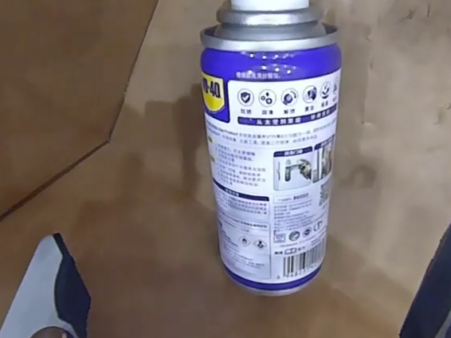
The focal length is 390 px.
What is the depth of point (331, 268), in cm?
19.5
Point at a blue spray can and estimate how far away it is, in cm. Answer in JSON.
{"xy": [272, 127], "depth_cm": 11.3}
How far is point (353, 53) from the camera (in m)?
0.142
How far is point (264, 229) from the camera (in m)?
0.131
